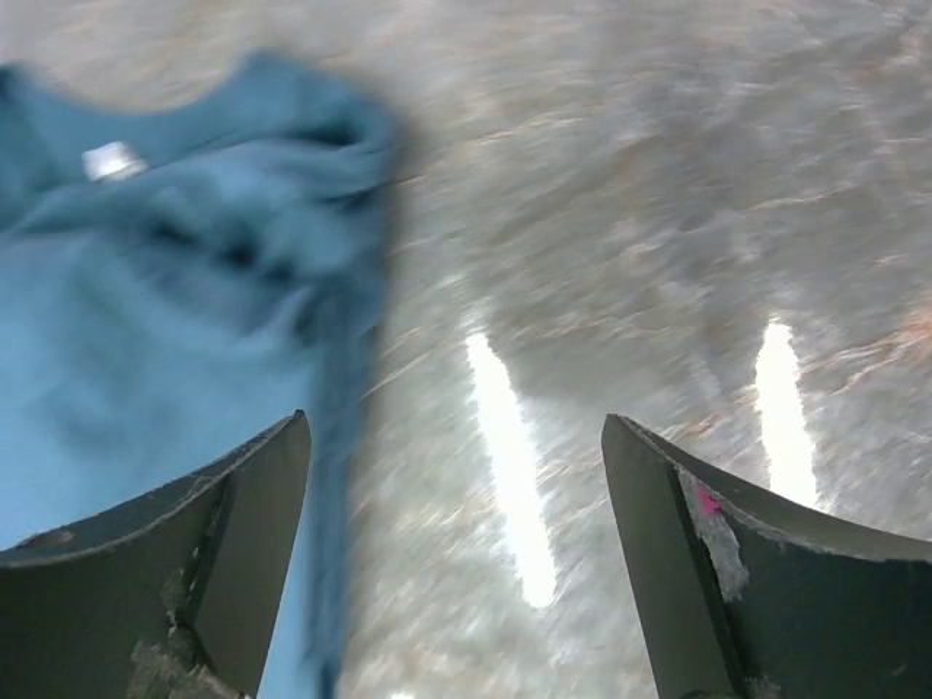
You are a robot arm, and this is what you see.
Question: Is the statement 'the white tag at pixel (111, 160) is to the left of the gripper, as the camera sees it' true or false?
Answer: true

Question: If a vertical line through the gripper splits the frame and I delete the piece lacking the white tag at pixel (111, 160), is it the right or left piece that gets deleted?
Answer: right

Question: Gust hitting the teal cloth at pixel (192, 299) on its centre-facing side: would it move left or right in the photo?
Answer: left

